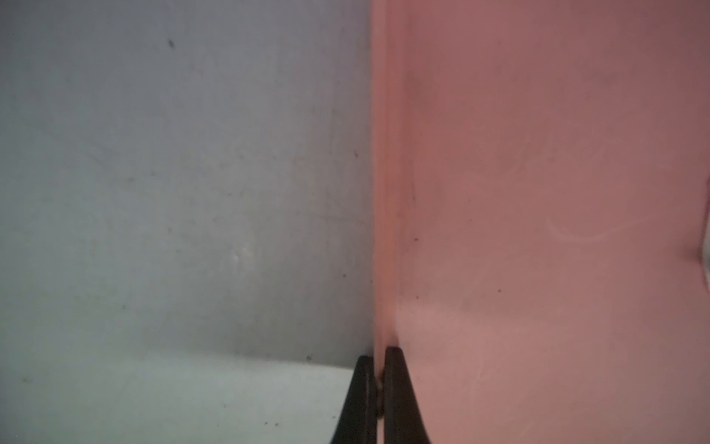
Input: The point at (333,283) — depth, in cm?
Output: That's 8.1 centimeters.
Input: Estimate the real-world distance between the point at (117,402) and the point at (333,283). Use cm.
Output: 8.6 centimeters or so.
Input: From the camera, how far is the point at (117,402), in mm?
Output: The camera is 87 millimeters from the point at (117,402).
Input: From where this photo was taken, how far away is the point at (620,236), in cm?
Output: It's about 8.7 centimeters away.
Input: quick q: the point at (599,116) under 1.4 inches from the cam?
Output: No.
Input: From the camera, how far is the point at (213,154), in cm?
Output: The point at (213,154) sits about 6.3 centimeters away.
